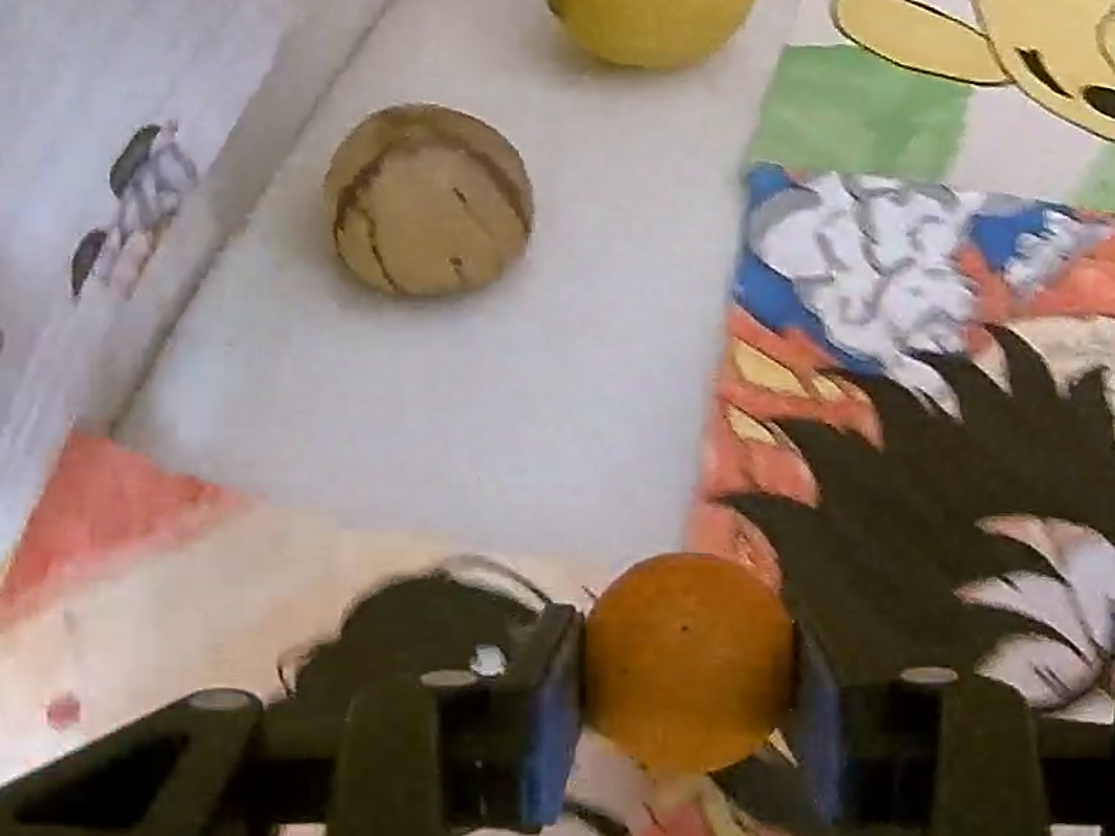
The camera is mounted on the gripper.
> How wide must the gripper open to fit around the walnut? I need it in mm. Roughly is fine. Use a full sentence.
The true width of the walnut is 49 millimeters.
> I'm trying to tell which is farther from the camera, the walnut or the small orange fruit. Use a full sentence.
Between the walnut and the small orange fruit, the one lying at greater depth is the walnut.
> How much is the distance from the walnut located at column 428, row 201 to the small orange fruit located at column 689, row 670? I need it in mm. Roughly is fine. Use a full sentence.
The real-world distance between the walnut and the small orange fruit is approximately 135 millimeters.
